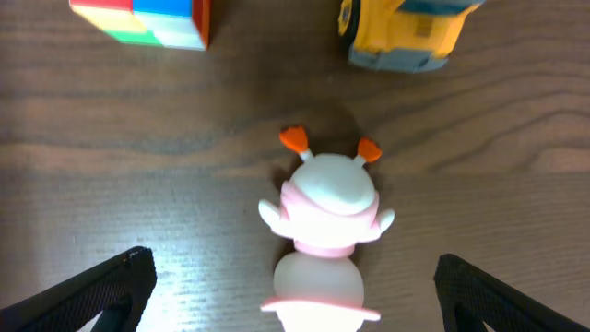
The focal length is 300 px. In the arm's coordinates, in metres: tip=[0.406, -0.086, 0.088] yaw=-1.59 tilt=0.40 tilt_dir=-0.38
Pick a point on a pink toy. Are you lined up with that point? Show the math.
Pink toy: pixel (327, 207)
Going straight down, the gripper lands at: (273, 221)
Offset right in the picture ≈ 0.026 m
Offset up in the picture ≈ 0.010 m
Picture right, in the arm's axes = (cos(yaw), sin(yaw)) = (cos(-1.59), sin(-1.59)) = (-0.019, -1.000)
Picture up, in the arm's axes = (-sin(yaw), cos(yaw)) = (1.000, -0.019)
Move = offset right * picture right + offset up * picture up = 0.026 * (-0.019, -1.000) + 0.010 * (1.000, -0.019) = (0.010, -0.026) m
Target = tip + move = (0.406, -0.086) + (0.010, -0.026) = (0.416, -0.112) m
Distance to move = sqrt(0.010^2 + (-0.026)^2) = 0.028 m
Lined up (within 0.02 m)? 0.028 >= 0.02, so no
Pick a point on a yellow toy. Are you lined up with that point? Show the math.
Yellow toy: pixel (406, 32)
Going straight down, the gripper lands at: (273, 221)
Offset right in the picture ≈ 0.063 m
Offset up in the picture ≈ 0.098 m
Picture right, in the arm's axes = (cos(yaw), sin(yaw)) = (cos(-1.59), sin(-1.59)) = (-0.019, -1.000)
Picture up, in the arm's axes = (-sin(yaw), cos(yaw)) = (1.000, -0.019)
Move = offset right * picture right + offset up * picture up = 0.063 * (-0.019, -1.000) + 0.098 * (1.000, -0.019) = (0.097, -0.065) m
Target = tip + move = (0.406, -0.086) + (0.097, -0.065) = (0.503, -0.151) m
Distance to move = sqrt(0.097^2 + (-0.065)^2) = 0.117 m
Lined up (within 0.02 m)? 0.117 >= 0.02, so no
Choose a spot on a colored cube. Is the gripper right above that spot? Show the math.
Colored cube: pixel (148, 19)
Going straight down, the gripper lands at: (273, 221)
Offset right in the picture ≈ -0.058 m
Offset up in the picture ≈ 0.097 m
Picture right, in the arm's axes = (cos(yaw), sin(yaw)) = (cos(-1.59), sin(-1.59)) = (-0.019, -1.000)
Picture up, in the arm's axes = (-sin(yaw), cos(yaw)) = (1.000, -0.019)
Move = offset right * picture right + offset up * picture up = -0.058 * (-0.019, -1.000) + 0.097 * (1.000, -0.019) = (0.098, 0.056) m
Target = tip + move = (0.406, -0.086) + (0.098, 0.056) = (0.504, -0.030) m
Distance to move = sqrt(0.098^2 + 0.056^2) = 0.113 m
Lined up (within 0.02 m)? 0.113 >= 0.02, so no
